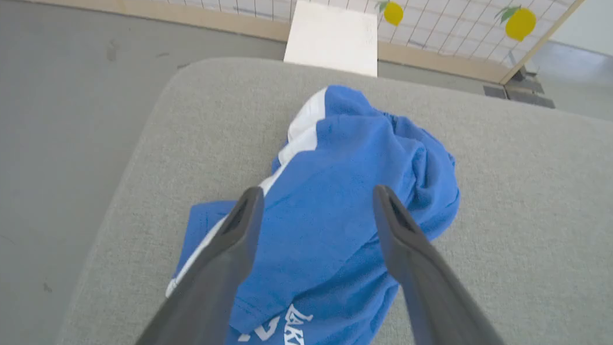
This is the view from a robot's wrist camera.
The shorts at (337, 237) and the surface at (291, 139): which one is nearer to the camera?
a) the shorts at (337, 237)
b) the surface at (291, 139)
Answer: a)
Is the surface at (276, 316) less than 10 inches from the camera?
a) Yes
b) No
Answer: a)
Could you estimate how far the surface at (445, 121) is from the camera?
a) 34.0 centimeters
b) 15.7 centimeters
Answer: a)
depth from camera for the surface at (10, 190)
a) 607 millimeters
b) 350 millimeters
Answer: a)
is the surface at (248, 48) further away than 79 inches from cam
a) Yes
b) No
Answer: b)
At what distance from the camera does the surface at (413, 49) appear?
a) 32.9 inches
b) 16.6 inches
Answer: a)
